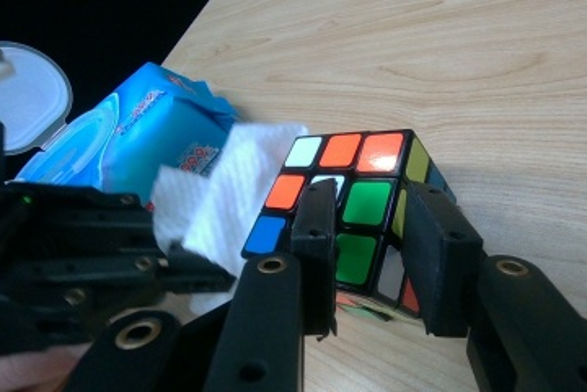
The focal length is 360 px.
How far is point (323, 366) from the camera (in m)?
0.15
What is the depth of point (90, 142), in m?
0.24
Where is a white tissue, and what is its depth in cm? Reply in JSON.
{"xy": [207, 209], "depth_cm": 14.6}
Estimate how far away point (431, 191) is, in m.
0.09
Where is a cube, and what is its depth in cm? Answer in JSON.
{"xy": [372, 160], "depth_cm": 10.7}
